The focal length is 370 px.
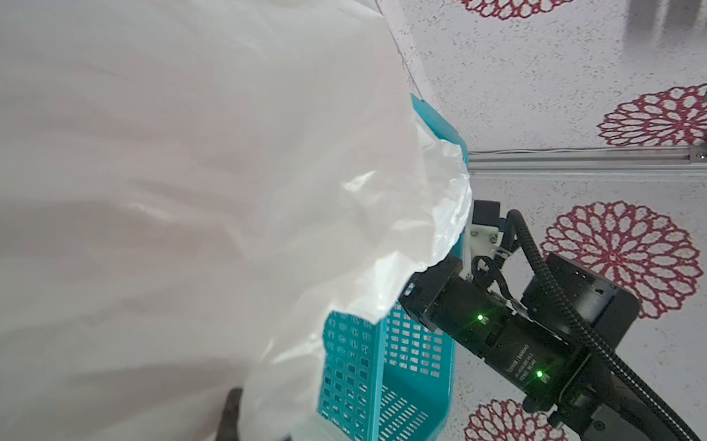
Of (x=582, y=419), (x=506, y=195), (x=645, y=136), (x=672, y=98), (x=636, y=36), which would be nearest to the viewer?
(x=582, y=419)

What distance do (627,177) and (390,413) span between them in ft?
2.127

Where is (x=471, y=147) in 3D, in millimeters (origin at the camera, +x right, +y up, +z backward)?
(254, 159, -933)

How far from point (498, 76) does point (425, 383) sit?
488 millimetres

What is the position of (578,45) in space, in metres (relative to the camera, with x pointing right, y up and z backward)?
(0.311, 0.240, -0.623)

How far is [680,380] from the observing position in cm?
74.8

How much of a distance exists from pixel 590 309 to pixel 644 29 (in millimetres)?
415

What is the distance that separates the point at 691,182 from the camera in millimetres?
824

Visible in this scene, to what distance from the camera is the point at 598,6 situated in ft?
1.836

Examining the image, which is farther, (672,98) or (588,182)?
(588,182)

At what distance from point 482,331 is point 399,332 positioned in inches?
7.80

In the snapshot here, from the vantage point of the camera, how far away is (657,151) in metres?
0.820

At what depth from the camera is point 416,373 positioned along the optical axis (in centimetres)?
56.4

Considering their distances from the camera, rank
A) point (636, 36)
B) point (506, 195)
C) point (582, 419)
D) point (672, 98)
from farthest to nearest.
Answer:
point (506, 195) > point (672, 98) > point (636, 36) > point (582, 419)

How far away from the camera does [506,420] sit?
79.8 centimetres

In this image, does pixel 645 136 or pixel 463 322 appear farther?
pixel 645 136

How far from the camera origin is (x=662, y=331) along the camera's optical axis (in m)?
0.774

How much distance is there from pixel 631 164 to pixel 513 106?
24.0cm

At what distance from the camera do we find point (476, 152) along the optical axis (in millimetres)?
952

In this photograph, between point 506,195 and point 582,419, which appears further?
point 506,195

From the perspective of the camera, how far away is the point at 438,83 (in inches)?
29.26

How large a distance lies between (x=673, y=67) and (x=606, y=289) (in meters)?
0.439

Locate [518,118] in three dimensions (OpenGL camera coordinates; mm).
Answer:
(303, 187, -807)
